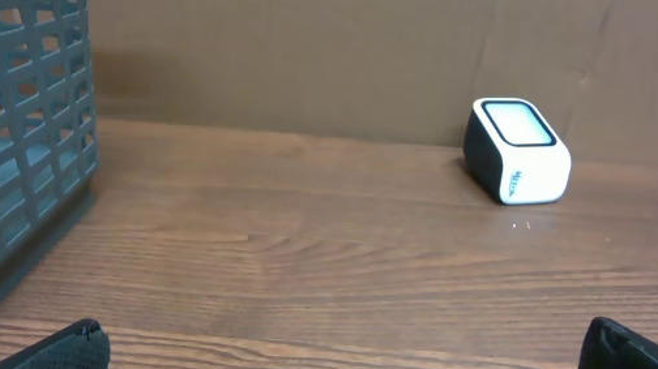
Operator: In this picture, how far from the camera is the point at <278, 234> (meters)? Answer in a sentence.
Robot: Along the camera's viewing axis, the point at <278, 234> is 0.408m out.
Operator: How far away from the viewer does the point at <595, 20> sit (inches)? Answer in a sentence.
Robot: From the viewpoint of this photo, the point at <595, 20> is 21.0in away.
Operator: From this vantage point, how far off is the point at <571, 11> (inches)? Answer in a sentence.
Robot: The point at <571, 11> is at a depth of 20.9in.
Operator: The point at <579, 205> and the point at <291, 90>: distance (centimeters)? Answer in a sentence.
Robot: Between the point at <579, 205> and the point at <291, 90>, the distance is 40.0cm.
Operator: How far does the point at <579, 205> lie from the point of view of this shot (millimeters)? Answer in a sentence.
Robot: The point at <579, 205> is at a depth of 496mm.
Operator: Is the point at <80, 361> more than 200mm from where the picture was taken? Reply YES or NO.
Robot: NO
